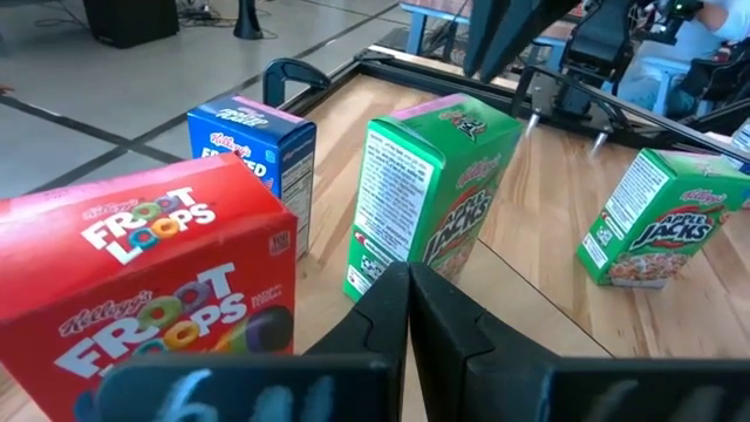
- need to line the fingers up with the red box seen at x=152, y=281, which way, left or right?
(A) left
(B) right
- A
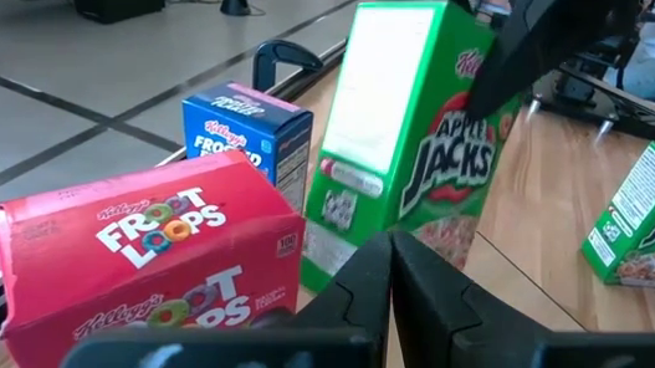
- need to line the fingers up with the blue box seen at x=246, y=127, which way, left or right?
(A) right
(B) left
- B
